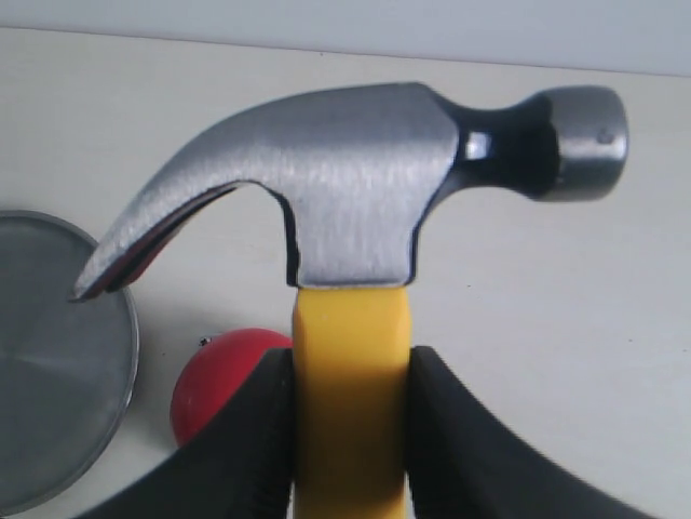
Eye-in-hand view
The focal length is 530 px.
Query: How far apart, point to point, are the surface at <660, 255> and the surface at <147, 110>, in inches?
Result: Roughly 15.1 in.
Query: How far apart, point to point, are the surface at <270, 427> and the surface at <355, 370>, in inches?
Result: Roughly 0.7 in.
Query: How far apart, point to point, are the surface at <29, 467> and the surface at <71, 321>, in inches?
Result: Roughly 3.8 in.
